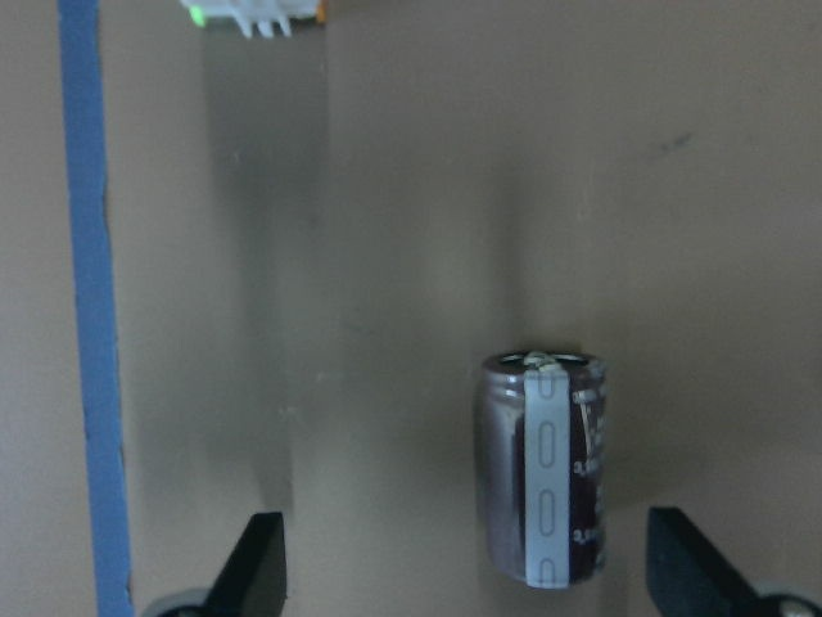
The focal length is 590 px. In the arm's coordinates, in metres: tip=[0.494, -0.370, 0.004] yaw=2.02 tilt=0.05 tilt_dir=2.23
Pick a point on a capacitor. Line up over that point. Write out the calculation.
Capacitor: at (541, 399)
Going straight down, the gripper lands at: (457, 513)
Gap right in the picture ≈ 0.017 m
Gap up in the picture ≈ 0.038 m
Picture right, in the arm's axes = (cos(yaw), sin(yaw)) = (cos(2.02), sin(2.02)) = (-0.434, 0.901)
Picture up, in the arm's axes = (-sin(yaw), cos(yaw)) = (-0.901, -0.434)
Move = gap right * picture right + gap up * picture up = 0.017 * (-0.434, 0.901) + 0.038 * (-0.901, -0.434) = (-0.042, -0.001) m
Target = tip + move = (0.494, -0.370) + (-0.042, -0.001) = (0.452, -0.371) m
Distance to move = sqrt((-0.042)^2 + (-0.001)^2) = 0.042 m
Lined up before moving (within 0.02 m)? 0.042 >= 0.02, so no
